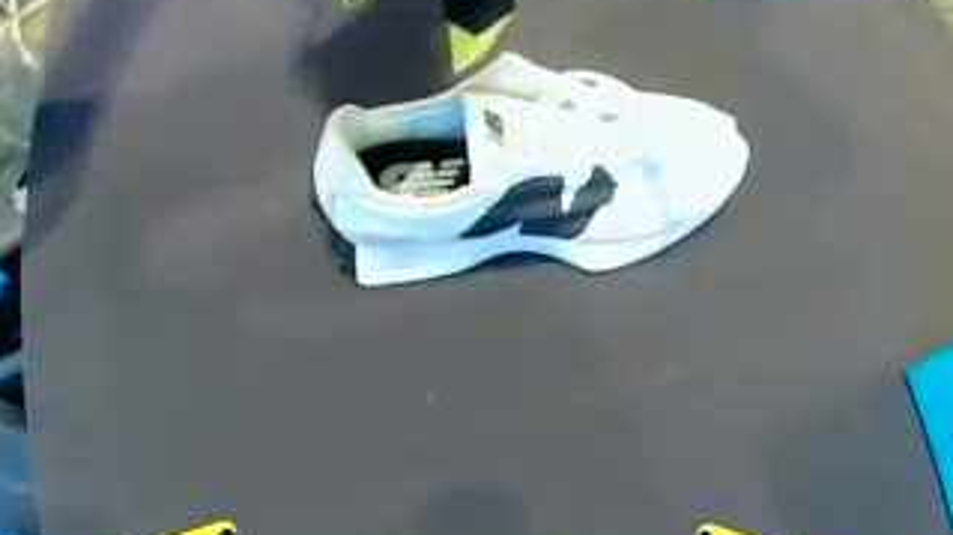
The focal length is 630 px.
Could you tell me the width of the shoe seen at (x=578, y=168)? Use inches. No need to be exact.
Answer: About 5 inches.
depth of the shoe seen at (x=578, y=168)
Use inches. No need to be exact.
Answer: About 14 inches.
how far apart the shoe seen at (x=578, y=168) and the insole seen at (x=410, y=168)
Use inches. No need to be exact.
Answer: About 4 inches.
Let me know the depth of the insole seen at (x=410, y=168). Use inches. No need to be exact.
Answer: About 16 inches.
